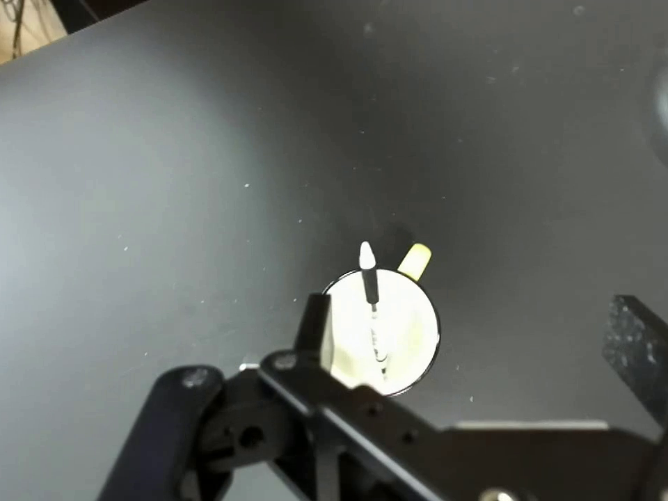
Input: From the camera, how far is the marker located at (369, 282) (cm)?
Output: 37.1 cm
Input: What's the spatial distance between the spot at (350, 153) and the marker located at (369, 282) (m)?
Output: 0.159 m
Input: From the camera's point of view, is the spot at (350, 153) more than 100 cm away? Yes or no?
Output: no
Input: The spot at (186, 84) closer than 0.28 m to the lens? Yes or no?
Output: no
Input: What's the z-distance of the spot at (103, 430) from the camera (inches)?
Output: 18.0 in
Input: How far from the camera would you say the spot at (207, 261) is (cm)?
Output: 47.3 cm
